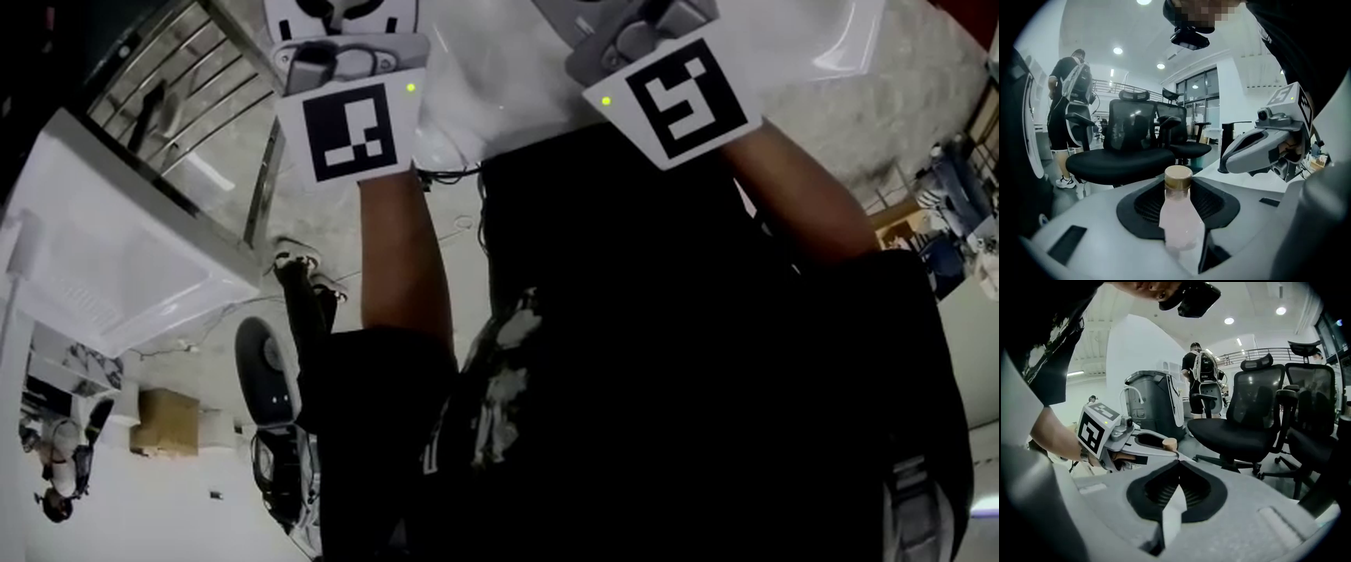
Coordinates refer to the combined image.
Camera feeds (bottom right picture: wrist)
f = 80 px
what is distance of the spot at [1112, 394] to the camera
Roughly 1.038 m.
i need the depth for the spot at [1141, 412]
I'd estimate 1.099 m.
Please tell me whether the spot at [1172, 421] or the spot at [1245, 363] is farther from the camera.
The spot at [1172, 421] is further away.
